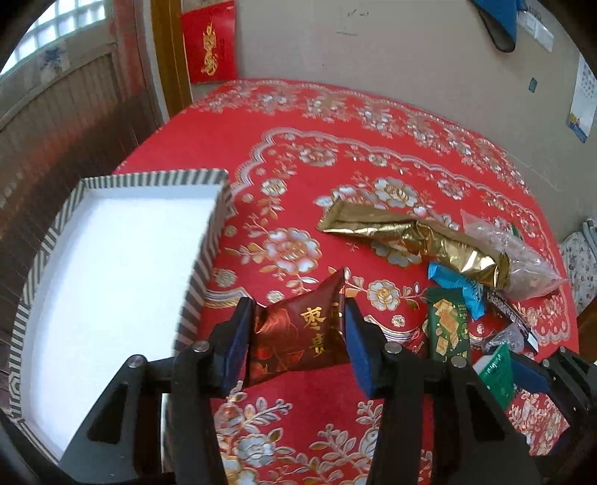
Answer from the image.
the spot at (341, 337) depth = 10.5 centimeters
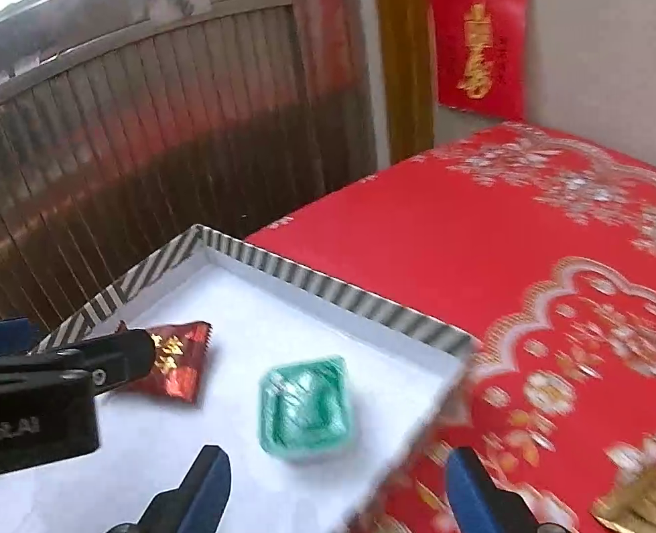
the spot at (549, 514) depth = 13.6 centimeters
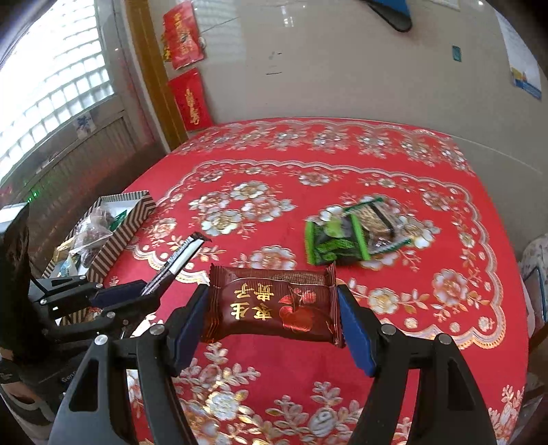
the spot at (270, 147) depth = 44.4 centimeters
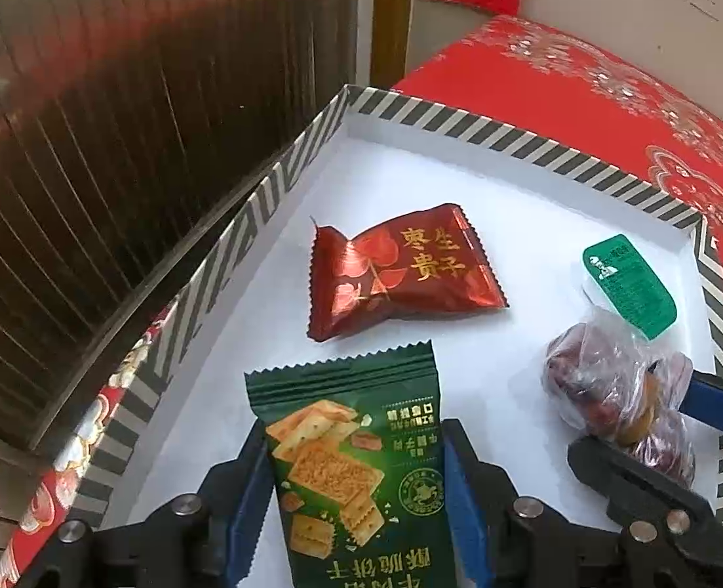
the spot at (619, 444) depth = 9.9 centimeters
